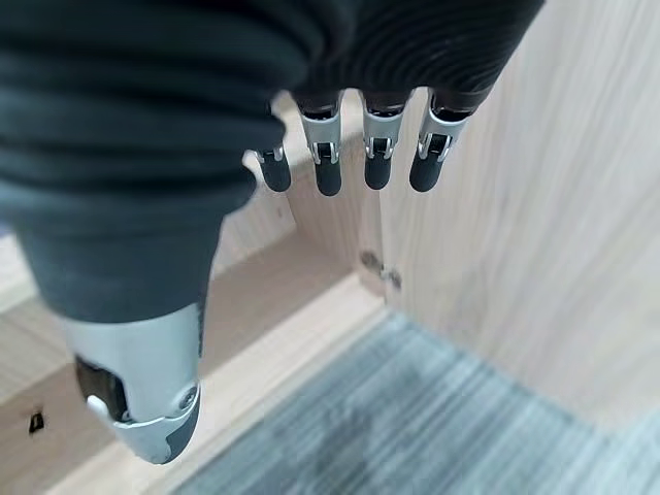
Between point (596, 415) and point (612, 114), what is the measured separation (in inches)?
18.50

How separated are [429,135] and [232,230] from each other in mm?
662

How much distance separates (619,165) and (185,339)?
0.41 meters

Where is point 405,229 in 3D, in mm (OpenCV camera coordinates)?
(156, -58, 544)

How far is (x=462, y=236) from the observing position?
47.5 cm

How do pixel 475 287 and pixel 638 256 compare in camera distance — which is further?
pixel 475 287

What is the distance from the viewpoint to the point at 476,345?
598mm

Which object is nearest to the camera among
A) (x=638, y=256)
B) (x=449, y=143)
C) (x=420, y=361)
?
(x=449, y=143)

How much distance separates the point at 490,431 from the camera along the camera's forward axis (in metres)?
0.57

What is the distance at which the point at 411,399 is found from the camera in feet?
2.04

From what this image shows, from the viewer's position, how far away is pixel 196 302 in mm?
77

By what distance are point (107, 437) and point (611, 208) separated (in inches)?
32.28

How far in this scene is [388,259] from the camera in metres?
0.62

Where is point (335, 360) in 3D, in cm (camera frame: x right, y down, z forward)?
(4.8, 20.8, 69.3)

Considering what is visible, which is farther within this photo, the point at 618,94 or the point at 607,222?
the point at 607,222

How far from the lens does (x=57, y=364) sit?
64.7cm

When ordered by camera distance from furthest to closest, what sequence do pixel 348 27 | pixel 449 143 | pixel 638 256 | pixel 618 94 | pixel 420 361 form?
pixel 420 361, pixel 638 256, pixel 618 94, pixel 449 143, pixel 348 27

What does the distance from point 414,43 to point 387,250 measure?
0.55 m

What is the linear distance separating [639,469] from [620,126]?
55.6 cm

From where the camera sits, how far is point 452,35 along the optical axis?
6.6 centimetres

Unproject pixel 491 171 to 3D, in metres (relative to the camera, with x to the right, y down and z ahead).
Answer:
(0.217, -0.112, 0.393)

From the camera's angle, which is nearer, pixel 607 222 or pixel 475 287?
pixel 607 222

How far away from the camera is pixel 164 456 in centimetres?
11.2
